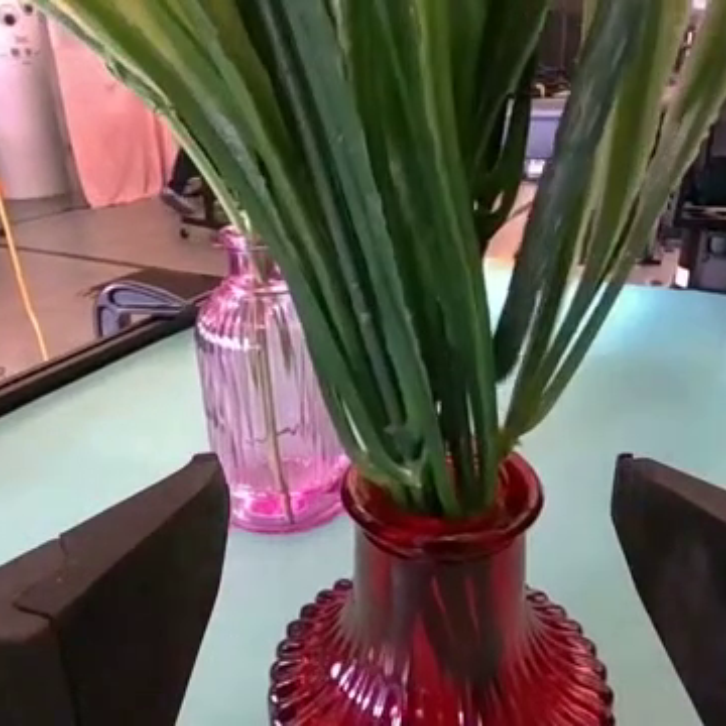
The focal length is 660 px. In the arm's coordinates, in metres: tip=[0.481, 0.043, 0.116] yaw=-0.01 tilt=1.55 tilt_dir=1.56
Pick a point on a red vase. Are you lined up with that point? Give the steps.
Red vase: pixel (426, 646)
Going straight down, the gripper lands: below the image
Error right in the image ≈ -0.001 m
Error up in the image ≈ -0.018 m (as if seen from straight overhead; perspective puts the point's pixel above the landing spot)
Image right, in the arm's axes = (cos(yaw), sin(yaw)) = (cos(-0.01), sin(-0.01)) = (1.000, -0.010)
Image up, in the arm's axes = (-sin(yaw), cos(yaw)) = (0.010, 1.000)
Move = error right × image right + error up × image up = -0.001 × (1.000, -0.010) + (-0.018) × (0.010, 1.000) = (-0.001, -0.018) m
New position = tip + move = (0.481, 0.043) + (-0.001, -0.018) = (0.480, 0.025) m
Length of the move = √((-0.001)² + (-0.018)²) = 0.018 m
Lined up (within 0.02 m)? 0.018 < 0.02, so yes
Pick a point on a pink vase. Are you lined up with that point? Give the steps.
Pink vase: pixel (273, 440)
Going straight down, the gripper lands: below the image
Error right in the image ≈ -0.048 m
Error up in the image ≈ 0.143 m
Image right, in the arm's axes = (cos(yaw), sin(yaw)) = (cos(-0.01), sin(-0.01)) = (1.000, -0.010)
Image up, in the arm's axes = (-sin(yaw), cos(yaw)) = (0.010, 1.000)
Move = error right × image right + error up × image up = -0.048 × (1.000, -0.010) + 0.143 × (0.010, 1.000) = (-0.047, 0.143) m
New position = tip + move = (0.481, 0.043) + (-0.047, 0.143) = (0.434, 0.186) m
Length of the move = √((-0.047)² + 0.143²) = 0.151 m
Lined up (within 0.02 m)? 0.151 ≥ 0.02, so no
